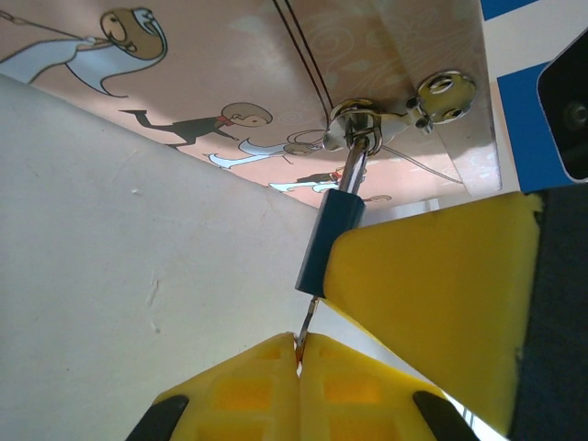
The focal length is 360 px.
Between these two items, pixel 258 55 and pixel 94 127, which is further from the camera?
pixel 94 127

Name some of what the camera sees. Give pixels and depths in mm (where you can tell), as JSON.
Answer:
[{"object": "padlock", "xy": [329, 241], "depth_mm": 82}, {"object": "key", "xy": [305, 323]}]

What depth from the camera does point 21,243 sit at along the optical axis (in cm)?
7.2

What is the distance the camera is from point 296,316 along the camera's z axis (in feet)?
0.52

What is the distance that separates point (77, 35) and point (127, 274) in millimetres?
54

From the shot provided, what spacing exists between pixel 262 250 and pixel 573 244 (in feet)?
0.35

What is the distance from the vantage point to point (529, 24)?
625 mm

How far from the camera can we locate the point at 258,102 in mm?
84

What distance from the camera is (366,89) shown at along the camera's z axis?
0.08m

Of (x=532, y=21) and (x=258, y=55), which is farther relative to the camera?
(x=532, y=21)

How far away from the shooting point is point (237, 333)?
0.12m

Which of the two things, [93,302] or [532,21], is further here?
[532,21]

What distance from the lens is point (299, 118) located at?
0.09 metres

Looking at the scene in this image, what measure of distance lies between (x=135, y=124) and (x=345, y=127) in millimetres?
55

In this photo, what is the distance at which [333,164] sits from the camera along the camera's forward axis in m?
0.13

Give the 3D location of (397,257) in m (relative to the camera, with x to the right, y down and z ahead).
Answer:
(0.019, 0.007, 0.067)

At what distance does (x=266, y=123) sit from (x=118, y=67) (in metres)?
0.04

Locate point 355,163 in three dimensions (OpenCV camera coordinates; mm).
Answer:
(15, -14, 88)
